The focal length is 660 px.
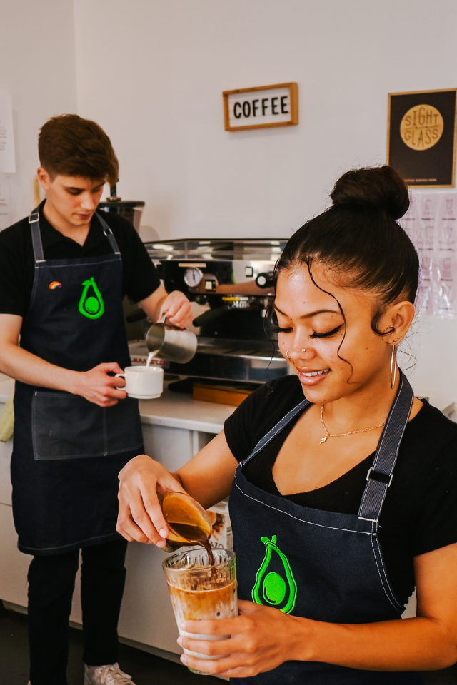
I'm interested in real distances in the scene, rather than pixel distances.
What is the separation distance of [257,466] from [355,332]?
34 cm

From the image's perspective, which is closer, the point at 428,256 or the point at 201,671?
the point at 201,671

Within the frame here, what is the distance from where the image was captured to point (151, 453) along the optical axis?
221cm

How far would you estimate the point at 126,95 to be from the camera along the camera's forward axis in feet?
9.63

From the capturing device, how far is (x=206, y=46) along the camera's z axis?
2.68 metres

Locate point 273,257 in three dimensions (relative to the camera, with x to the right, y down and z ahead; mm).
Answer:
(143, -268, 2090)

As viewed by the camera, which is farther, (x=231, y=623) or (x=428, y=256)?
(x=428, y=256)

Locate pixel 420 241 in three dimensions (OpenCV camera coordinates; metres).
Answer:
(0.67, -0.35, 2.29)

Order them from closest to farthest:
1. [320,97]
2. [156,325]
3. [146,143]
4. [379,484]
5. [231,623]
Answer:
[231,623], [379,484], [156,325], [320,97], [146,143]

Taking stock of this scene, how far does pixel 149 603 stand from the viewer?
226 cm

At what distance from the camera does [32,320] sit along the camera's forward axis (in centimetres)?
196

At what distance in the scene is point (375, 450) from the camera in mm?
1060

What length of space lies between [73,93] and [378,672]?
2.81 m

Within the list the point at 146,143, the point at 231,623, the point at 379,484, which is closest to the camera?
the point at 231,623

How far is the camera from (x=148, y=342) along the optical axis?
2.07m

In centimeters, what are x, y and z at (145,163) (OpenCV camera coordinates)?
(-37, -79, 292)

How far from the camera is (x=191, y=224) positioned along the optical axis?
2.84 meters

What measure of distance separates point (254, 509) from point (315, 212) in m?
1.61

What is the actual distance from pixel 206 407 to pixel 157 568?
566mm

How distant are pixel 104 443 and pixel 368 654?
4.28 ft

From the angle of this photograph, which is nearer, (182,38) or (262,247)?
(262,247)

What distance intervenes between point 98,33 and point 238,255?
1.51 metres

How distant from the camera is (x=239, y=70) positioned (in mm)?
2615
